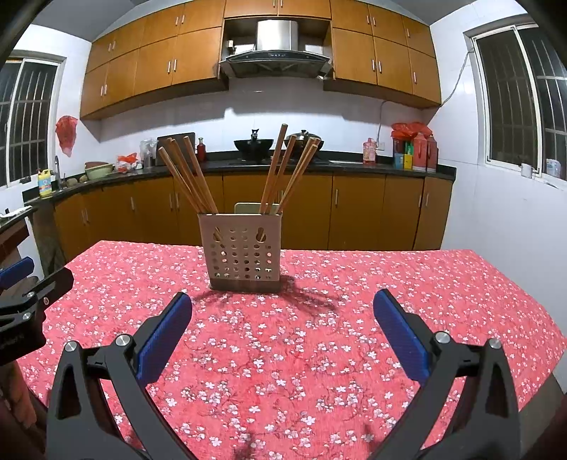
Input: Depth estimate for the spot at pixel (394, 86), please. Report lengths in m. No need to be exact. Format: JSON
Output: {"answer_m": 1.4}
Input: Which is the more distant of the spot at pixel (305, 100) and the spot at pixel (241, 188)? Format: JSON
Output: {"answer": "spot at pixel (305, 100)"}
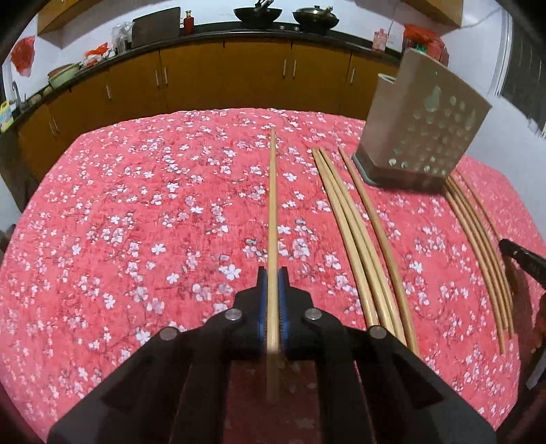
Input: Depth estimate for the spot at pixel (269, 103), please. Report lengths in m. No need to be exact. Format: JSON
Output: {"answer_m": 1.2}
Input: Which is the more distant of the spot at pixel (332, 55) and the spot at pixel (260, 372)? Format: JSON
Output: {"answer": "spot at pixel (332, 55)"}
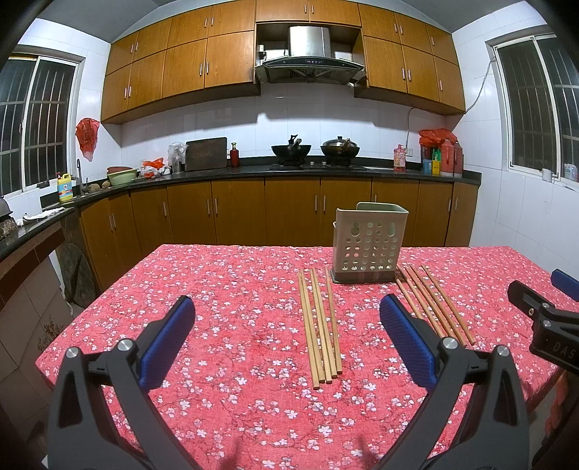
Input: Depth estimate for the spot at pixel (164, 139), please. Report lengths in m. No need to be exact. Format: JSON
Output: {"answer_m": 1.9}
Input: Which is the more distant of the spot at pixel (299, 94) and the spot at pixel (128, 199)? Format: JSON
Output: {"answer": "spot at pixel (299, 94)"}
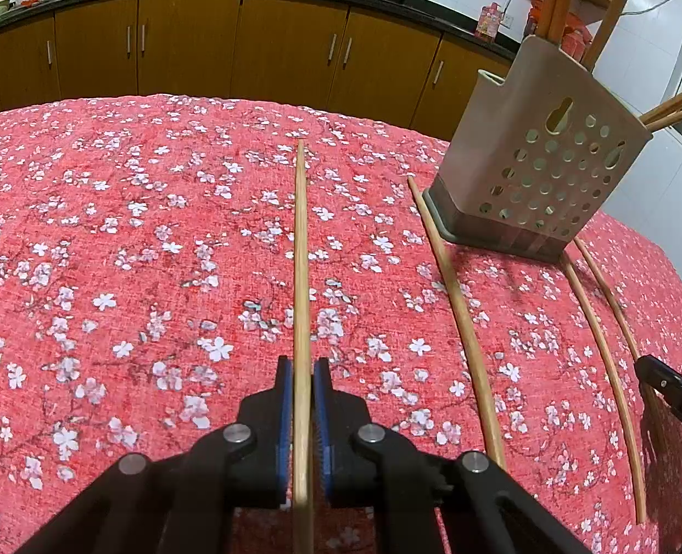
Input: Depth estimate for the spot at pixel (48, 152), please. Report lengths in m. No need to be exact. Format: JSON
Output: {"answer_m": 0.2}
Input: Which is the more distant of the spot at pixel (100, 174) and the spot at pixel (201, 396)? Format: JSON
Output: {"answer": "spot at pixel (100, 174)"}
